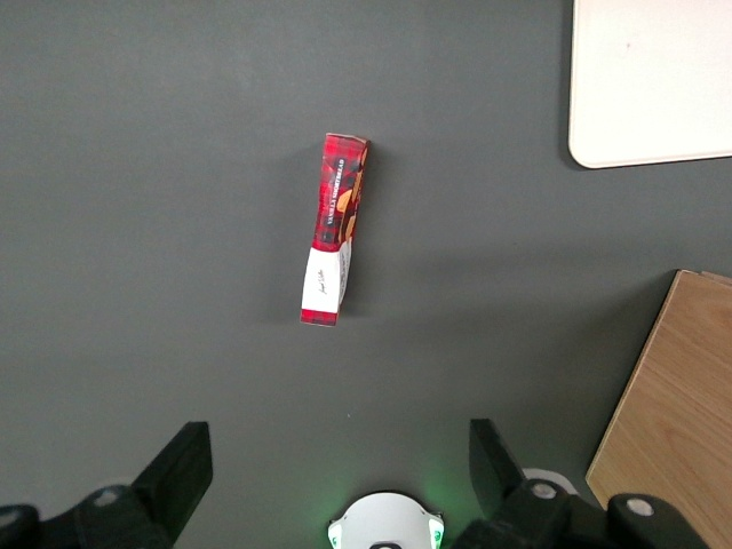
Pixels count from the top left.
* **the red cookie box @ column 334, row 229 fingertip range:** 338 mm
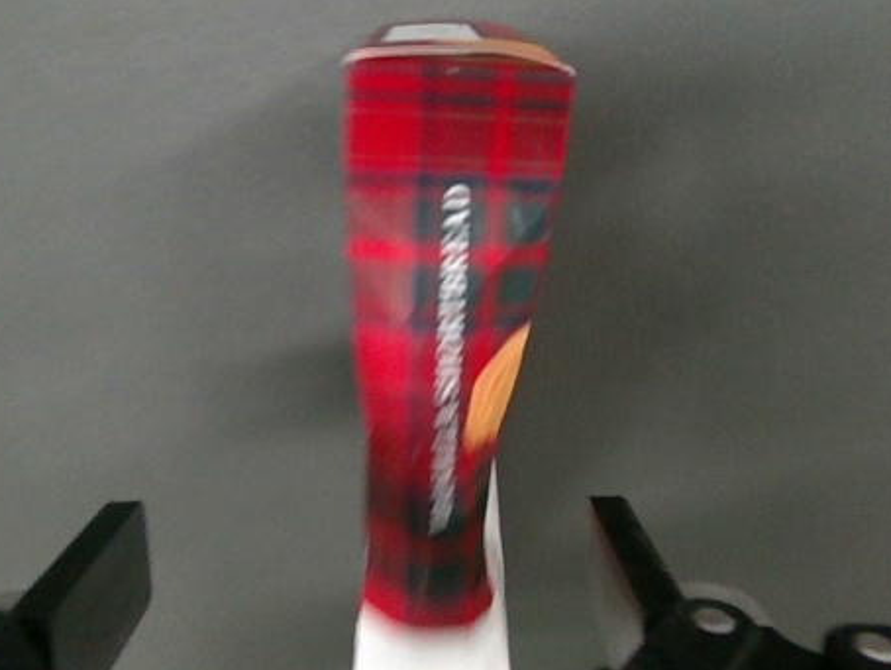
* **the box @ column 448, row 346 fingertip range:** 42 mm
